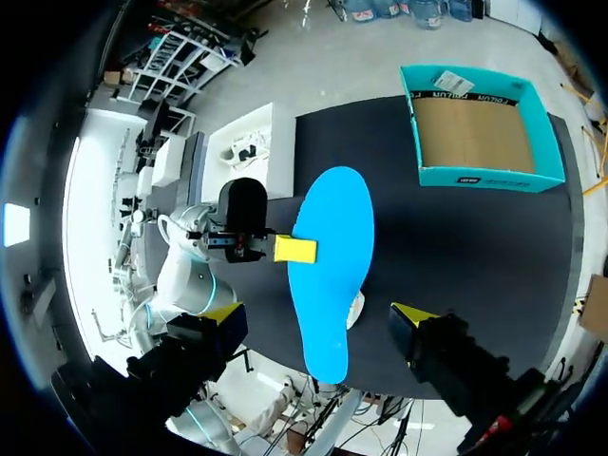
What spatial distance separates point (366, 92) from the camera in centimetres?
128.5

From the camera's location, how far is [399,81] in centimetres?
114.7

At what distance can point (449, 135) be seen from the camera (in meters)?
0.415

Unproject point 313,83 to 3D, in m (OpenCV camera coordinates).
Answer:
(-0.053, -1.439, 1.511)

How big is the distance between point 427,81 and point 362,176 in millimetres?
352

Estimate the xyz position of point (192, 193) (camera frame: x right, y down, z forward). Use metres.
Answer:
(-0.810, -0.260, 1.081)

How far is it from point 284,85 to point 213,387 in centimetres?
489.9

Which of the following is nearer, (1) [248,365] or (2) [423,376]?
(2) [423,376]

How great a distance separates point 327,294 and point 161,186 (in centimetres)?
184.3

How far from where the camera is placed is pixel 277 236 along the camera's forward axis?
0.194 metres

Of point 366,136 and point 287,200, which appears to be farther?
point 287,200

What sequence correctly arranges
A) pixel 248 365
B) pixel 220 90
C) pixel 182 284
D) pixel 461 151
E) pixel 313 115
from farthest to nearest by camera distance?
pixel 220 90
pixel 248 365
pixel 313 115
pixel 461 151
pixel 182 284

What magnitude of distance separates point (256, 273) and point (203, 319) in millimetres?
716

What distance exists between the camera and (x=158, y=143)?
2.568 m

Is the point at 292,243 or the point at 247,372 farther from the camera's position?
the point at 247,372

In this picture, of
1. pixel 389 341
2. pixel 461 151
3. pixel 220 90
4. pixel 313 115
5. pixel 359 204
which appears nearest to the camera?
pixel 359 204

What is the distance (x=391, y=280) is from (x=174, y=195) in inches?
59.30

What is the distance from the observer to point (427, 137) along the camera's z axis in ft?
1.464

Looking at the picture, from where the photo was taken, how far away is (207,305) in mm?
326

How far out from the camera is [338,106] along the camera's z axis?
0.576 meters

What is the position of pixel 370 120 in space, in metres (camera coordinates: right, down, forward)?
(0.161, -0.350, 0.529)

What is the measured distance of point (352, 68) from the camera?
1.318 meters

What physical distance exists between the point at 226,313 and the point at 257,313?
0.767m
